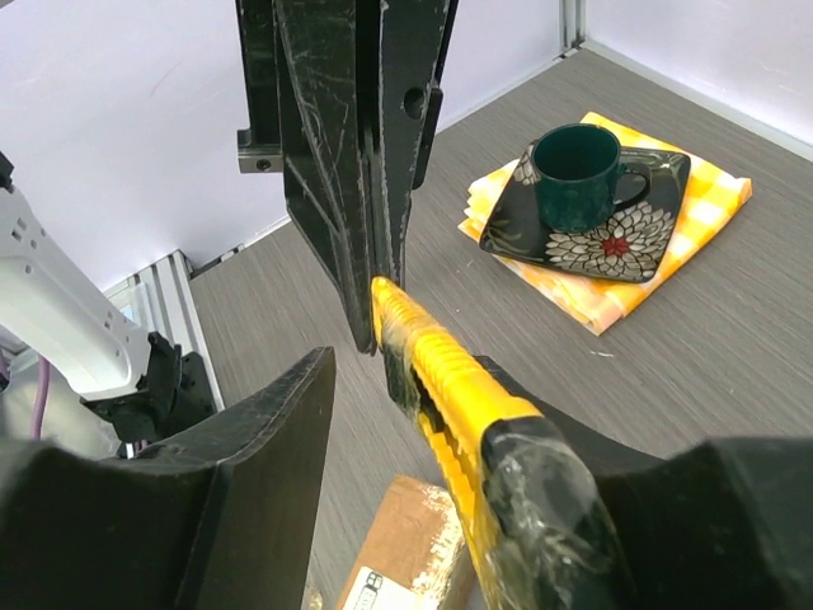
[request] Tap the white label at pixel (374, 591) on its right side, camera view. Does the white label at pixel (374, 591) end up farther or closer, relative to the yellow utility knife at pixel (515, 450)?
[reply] farther
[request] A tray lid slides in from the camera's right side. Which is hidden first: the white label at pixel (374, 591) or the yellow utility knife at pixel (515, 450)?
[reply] the yellow utility knife
